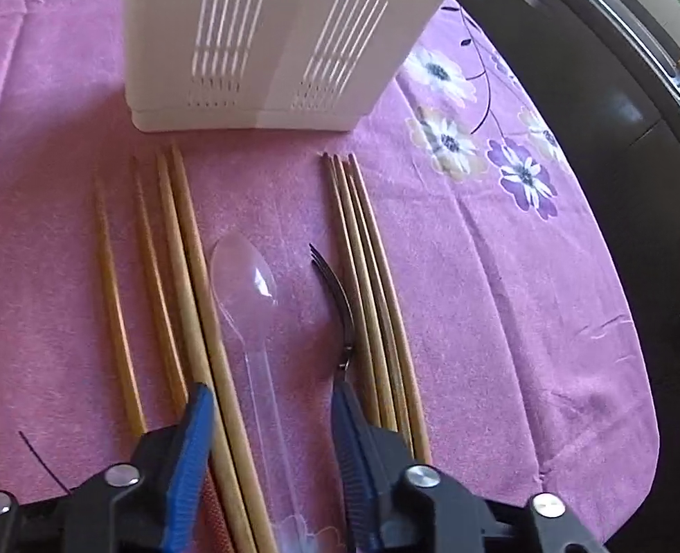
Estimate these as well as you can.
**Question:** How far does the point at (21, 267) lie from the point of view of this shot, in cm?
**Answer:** roughly 14.8 cm

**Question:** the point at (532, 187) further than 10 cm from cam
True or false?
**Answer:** true

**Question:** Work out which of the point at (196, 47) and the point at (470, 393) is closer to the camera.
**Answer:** the point at (196, 47)

